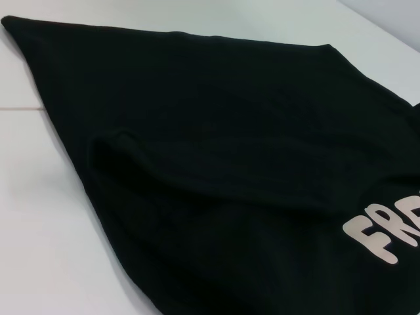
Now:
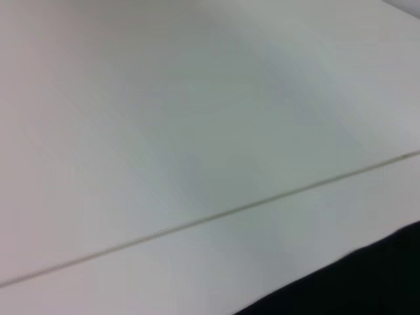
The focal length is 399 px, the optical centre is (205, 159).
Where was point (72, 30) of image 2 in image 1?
out of view
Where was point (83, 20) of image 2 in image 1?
out of view
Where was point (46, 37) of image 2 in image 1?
out of view
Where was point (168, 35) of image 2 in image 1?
out of view
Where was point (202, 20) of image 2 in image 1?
out of view
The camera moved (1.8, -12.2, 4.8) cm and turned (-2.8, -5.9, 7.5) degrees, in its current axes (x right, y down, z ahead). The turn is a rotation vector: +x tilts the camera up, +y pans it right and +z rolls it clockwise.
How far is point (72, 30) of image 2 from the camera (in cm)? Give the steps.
Match in image 1: out of view, so can't triangulate
Depth by eye: about 58.5 cm
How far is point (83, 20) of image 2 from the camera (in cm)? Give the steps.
Match in image 1: out of view, so can't triangulate
Depth by eye: about 61.6 cm
